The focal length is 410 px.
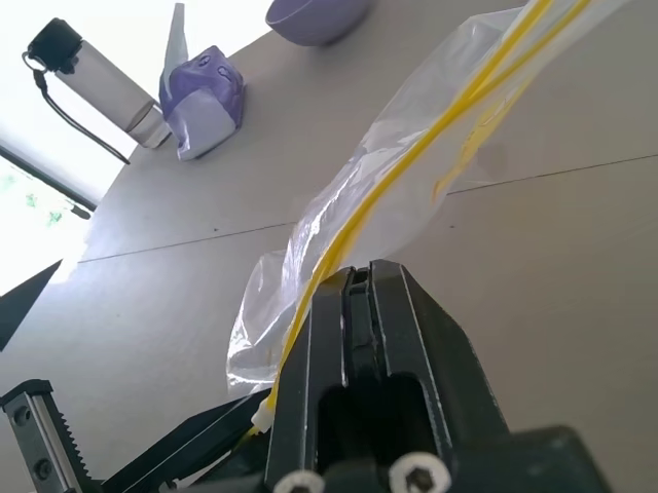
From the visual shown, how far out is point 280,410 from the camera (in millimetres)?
60

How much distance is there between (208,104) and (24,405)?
0.378 metres

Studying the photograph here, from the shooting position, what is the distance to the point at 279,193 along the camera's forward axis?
13.90 inches

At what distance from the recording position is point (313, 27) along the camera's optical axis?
16.50 inches

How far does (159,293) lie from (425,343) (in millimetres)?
343

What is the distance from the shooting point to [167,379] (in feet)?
0.930

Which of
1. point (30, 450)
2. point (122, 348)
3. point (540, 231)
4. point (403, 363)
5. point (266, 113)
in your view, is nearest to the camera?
point (403, 363)

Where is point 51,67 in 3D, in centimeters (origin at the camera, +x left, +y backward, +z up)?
(37.0, -54.3, 24.5)

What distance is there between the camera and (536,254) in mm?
191

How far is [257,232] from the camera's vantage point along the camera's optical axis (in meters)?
0.336

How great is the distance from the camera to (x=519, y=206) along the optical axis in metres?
0.209

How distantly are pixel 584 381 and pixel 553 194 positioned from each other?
9.2 cm

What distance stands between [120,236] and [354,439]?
529 mm

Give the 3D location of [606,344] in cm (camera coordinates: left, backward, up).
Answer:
(-10.8, -15.4, -3.8)

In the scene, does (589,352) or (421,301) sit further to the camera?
(589,352)

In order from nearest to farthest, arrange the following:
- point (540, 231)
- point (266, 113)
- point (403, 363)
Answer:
point (403, 363)
point (540, 231)
point (266, 113)

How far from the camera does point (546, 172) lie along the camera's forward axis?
20.8 centimetres

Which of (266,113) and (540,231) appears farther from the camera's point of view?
(266,113)

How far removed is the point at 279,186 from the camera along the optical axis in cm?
36.0

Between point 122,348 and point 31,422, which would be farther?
point 122,348

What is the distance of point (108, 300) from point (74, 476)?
0.326 metres

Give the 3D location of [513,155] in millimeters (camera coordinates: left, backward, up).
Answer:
(-106, -226, 51)

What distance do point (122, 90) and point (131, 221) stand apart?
223mm
